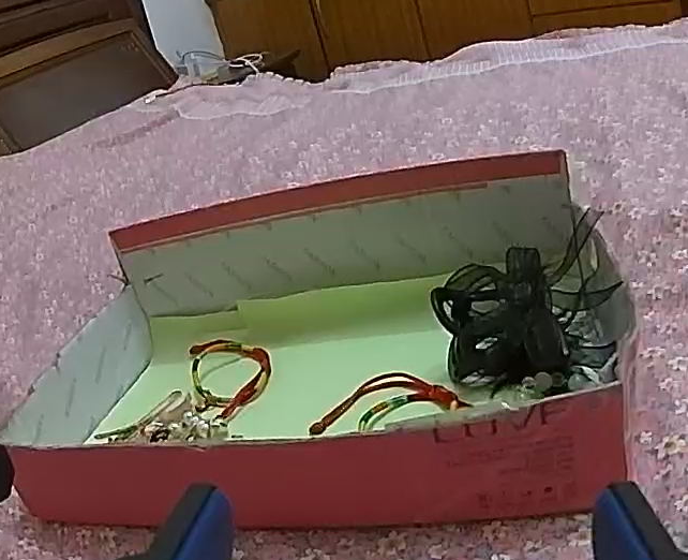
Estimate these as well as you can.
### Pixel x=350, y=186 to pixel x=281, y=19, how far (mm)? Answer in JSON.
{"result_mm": 2161}

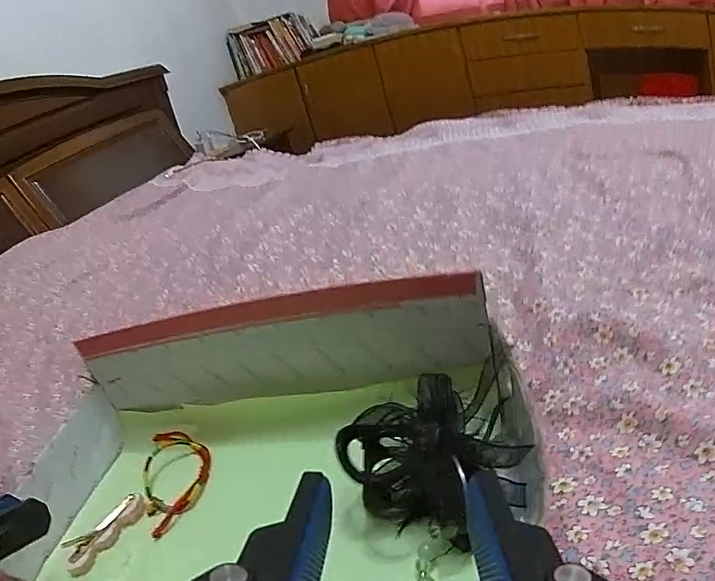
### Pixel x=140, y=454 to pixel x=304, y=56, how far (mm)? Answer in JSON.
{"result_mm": 2322}

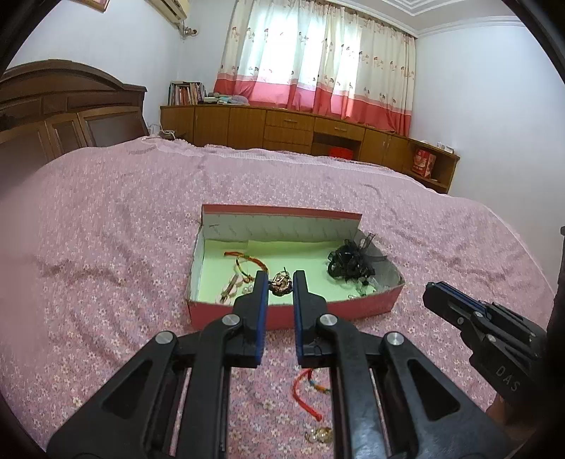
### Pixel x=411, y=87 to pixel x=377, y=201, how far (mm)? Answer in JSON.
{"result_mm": 2789}

